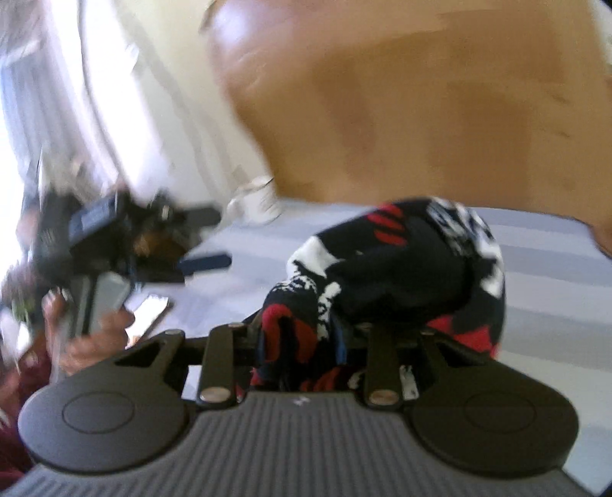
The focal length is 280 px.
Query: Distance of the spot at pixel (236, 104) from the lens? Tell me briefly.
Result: 22 in.
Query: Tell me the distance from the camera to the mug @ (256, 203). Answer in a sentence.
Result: It's roughly 26 in from the lens.
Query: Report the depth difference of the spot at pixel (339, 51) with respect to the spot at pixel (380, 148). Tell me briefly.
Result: Just about -3 in.
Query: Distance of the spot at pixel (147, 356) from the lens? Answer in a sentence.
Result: I'd estimate 3 in.
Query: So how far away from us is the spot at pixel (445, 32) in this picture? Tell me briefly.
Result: Roughly 11 in.
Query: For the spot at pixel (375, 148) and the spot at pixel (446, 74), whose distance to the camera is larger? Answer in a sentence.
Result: The spot at pixel (375, 148) is further.
